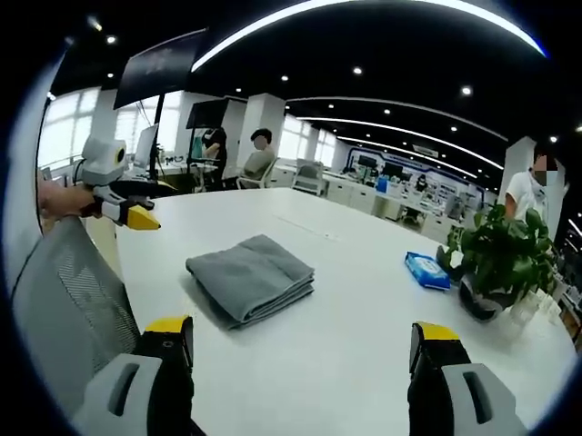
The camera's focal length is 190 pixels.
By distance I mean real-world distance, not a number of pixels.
I'm wondering how far the point at (383, 375) is from the point at (251, 272). Round it.
1 foot.
